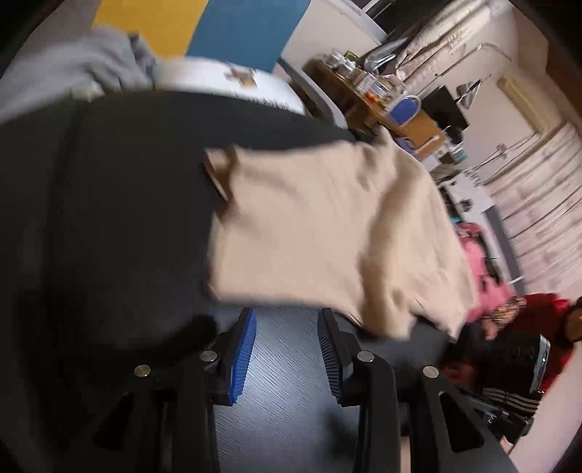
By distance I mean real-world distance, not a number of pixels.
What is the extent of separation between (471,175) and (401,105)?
4.741 ft

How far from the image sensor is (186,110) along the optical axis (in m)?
0.238

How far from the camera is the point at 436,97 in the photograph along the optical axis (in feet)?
4.696

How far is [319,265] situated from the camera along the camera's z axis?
0.229 metres

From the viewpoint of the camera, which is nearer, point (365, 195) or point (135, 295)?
point (135, 295)

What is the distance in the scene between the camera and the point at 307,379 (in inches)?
6.72

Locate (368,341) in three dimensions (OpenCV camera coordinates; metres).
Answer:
(0.092, 0.100, 0.227)

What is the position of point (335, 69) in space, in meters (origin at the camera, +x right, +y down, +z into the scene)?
(0.272, -1.024, 0.924)

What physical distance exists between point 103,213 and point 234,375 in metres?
0.165

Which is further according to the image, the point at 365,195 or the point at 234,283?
the point at 365,195

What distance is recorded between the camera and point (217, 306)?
162 mm

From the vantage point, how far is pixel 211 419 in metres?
0.054

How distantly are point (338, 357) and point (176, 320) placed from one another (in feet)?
0.379

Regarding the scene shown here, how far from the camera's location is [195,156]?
0.701 ft

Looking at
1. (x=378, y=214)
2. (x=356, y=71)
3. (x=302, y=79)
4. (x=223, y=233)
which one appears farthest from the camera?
(x=356, y=71)

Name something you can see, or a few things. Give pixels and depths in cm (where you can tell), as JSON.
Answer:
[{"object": "white printed pillow", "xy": [226, 80], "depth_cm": 47.6}, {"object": "cluttered wooden desk", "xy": [363, 98], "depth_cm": 91.4}, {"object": "beige knit sweater", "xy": [320, 233], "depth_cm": 24.7}, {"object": "grey garment", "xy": [73, 69]}, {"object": "dark table", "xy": [108, 218], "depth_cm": 13.9}]

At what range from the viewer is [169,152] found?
0.197 m

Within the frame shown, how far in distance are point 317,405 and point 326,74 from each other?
1.369 metres
